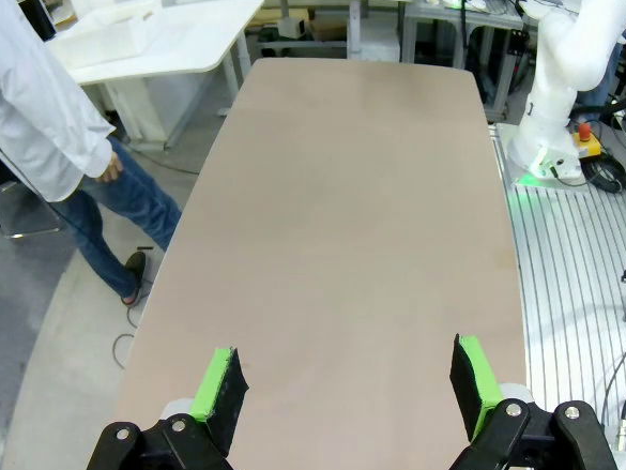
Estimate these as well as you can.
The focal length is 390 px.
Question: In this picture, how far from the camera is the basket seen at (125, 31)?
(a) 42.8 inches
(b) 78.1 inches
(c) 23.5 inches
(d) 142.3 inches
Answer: (a)

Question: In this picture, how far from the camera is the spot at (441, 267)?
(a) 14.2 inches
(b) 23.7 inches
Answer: (b)

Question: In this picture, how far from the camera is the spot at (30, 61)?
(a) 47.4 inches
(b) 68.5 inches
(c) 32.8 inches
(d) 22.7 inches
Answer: (d)

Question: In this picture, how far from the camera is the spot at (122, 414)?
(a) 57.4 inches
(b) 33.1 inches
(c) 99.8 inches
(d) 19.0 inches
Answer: (d)

